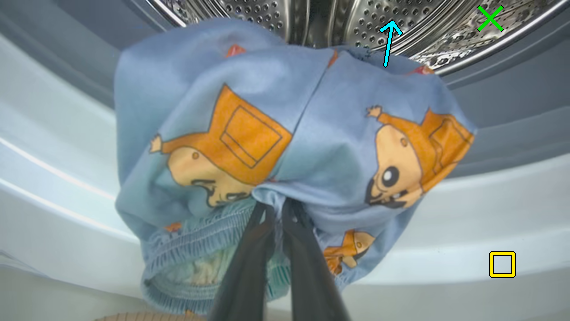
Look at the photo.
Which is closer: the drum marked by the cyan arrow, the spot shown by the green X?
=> The spot shown by the green X, by the look of it.
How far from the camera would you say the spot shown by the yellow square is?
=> 121 millimeters from the camera.
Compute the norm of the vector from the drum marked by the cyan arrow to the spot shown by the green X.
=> That's roughly 134 millimeters.
